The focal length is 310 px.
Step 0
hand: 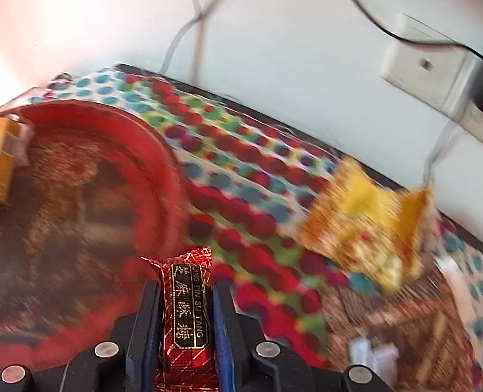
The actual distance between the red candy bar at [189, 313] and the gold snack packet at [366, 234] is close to 21.1 cm.
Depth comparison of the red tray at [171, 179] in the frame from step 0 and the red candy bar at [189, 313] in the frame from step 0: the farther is the red tray.
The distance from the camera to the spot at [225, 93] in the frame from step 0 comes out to 44.8 cm.
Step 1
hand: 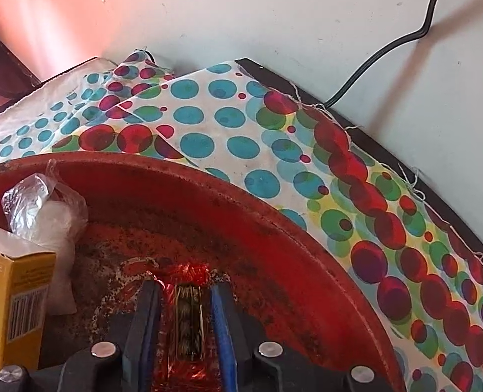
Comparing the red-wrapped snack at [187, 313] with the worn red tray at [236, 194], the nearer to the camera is the red-wrapped snack.
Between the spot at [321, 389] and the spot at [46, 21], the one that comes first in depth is the spot at [321, 389].
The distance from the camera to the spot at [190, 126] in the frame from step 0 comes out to 37.6 cm.
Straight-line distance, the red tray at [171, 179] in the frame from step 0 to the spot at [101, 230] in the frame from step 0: 7.8 cm.
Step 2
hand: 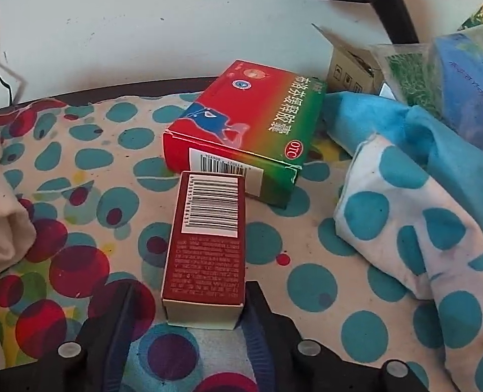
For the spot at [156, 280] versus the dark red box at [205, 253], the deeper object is the spot at [156, 280].
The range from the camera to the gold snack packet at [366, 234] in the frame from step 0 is 26.4 cm.
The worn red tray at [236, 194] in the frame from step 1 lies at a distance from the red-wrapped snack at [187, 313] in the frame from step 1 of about 6.6 cm.
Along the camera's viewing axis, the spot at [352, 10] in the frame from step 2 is 24.4 cm out.
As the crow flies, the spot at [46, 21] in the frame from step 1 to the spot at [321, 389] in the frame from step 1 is 96.4 cm.
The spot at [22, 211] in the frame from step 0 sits 24.4 cm from the camera.
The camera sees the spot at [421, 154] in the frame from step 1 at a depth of 24.5 cm.
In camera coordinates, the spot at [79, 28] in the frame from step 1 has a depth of 53.9 cm.
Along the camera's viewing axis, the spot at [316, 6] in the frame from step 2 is 23.8 cm out.
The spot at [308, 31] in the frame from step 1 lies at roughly 25.5 cm from the camera.
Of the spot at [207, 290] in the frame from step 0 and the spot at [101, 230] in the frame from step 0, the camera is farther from the spot at [101, 230] in the frame from step 0.
